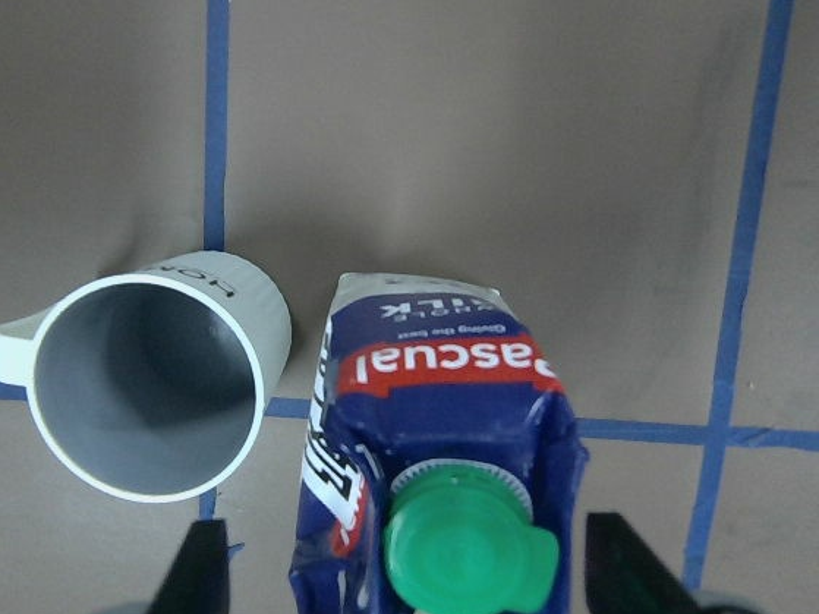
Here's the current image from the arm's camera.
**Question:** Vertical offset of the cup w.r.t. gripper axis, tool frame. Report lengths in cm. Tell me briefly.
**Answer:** Estimate: 0.1 cm up.

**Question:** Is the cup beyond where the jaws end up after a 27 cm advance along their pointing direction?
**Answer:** No

